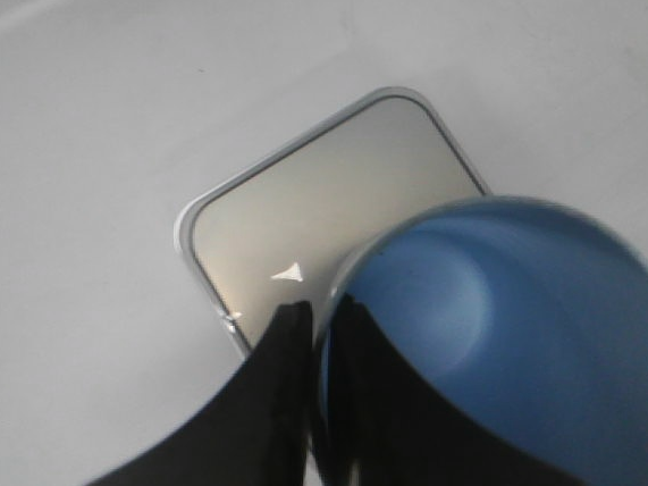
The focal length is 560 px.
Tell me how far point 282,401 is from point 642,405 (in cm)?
11.3

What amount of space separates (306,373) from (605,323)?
10.7cm

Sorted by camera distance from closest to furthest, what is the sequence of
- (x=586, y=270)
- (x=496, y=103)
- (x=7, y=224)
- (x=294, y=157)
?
(x=586, y=270)
(x=294, y=157)
(x=7, y=224)
(x=496, y=103)

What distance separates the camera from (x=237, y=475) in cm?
6.2

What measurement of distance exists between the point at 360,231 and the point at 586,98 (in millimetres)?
162

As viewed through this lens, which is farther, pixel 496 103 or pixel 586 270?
pixel 496 103

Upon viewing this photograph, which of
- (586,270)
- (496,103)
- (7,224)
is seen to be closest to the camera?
(586,270)

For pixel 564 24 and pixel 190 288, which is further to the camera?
pixel 564 24

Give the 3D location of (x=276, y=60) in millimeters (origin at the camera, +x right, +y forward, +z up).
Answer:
(-27, 310, 103)

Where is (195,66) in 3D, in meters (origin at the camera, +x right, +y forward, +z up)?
(-0.072, 0.307, 0.099)

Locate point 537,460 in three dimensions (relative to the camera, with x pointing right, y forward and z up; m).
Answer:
(0.025, 0.066, -0.025)

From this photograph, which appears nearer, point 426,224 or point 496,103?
point 426,224

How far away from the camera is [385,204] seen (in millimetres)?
269

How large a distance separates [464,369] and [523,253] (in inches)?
1.73

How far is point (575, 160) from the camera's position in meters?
0.31

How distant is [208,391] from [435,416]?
23.2 centimetres

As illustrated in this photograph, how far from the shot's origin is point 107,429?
11.23 inches

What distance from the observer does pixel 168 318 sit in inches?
11.54

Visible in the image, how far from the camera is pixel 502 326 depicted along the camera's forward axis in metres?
0.19

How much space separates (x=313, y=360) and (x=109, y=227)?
0.22 metres

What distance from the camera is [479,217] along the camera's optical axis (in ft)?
0.59

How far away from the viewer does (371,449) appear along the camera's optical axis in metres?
0.07

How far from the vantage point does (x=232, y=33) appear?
1.019ft
